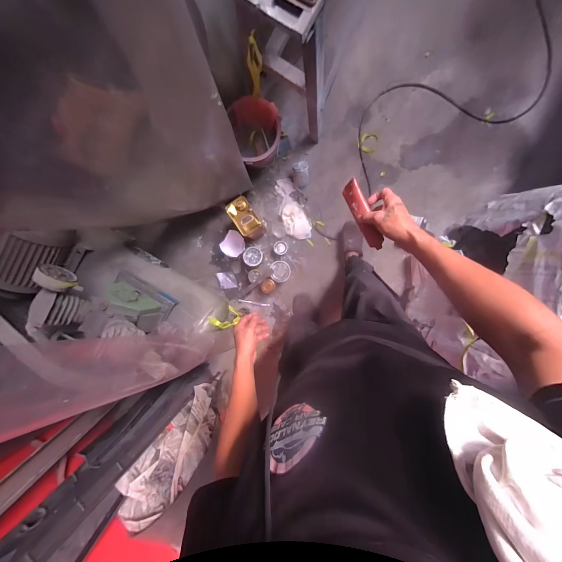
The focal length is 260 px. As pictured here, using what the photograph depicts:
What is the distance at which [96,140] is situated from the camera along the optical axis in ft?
3.645

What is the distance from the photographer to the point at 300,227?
135.4cm

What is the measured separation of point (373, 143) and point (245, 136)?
634 mm

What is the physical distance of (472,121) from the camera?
122.5 centimetres

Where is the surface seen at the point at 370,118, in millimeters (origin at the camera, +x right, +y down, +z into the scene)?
(450, -820, 1296)

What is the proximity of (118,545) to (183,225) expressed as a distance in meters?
1.434

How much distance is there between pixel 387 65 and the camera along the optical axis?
1.287 m

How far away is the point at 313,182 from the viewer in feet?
4.310

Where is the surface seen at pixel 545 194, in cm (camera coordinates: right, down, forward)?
(92.5, -30.1, 89.8)

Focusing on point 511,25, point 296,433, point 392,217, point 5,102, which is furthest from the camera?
point 511,25

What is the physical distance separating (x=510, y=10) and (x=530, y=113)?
44.6 cm

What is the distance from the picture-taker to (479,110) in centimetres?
124.1

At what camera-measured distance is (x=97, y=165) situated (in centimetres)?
114.3

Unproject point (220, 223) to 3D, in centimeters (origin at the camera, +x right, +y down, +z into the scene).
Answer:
(-33.3, -31.5, 140.7)

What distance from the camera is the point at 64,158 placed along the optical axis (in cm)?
106.2

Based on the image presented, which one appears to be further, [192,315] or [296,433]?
[192,315]

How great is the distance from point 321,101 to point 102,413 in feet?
5.310

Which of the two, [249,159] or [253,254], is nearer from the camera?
[249,159]

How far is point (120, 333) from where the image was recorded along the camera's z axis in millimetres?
749

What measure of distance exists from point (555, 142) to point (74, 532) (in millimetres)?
2466

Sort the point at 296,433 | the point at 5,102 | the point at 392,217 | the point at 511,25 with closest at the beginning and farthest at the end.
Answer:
the point at 296,433 → the point at 392,217 → the point at 5,102 → the point at 511,25

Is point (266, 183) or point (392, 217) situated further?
point (266, 183)

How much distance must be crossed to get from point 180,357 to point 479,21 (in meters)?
1.995
